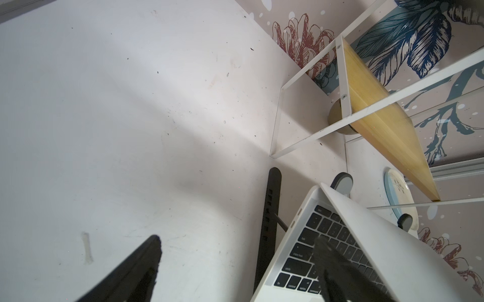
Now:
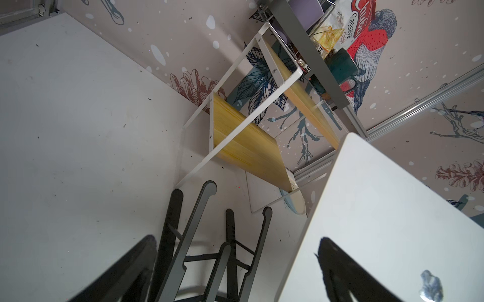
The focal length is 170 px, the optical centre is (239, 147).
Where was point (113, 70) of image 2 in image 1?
[220, 12]
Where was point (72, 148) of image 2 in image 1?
[183, 90]
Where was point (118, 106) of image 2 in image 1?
[222, 53]
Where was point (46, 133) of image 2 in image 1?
[163, 70]
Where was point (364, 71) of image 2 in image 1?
out of view
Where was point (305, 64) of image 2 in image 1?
out of view
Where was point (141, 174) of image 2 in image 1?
[239, 131]
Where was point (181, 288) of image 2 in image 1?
hidden
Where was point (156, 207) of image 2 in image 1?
[252, 172]
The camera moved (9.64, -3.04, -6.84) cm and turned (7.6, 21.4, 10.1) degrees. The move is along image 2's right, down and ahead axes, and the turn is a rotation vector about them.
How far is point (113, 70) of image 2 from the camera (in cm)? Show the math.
Match in image 1: (220, 12)
Lens distortion: small, but non-square pixels can throw off triangulation
Depth ≈ 46.9 cm
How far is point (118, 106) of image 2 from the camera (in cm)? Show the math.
Match in image 1: (222, 53)
Lens distortion: small, but non-square pixels can throw off triangulation
Depth ≈ 42.1 cm
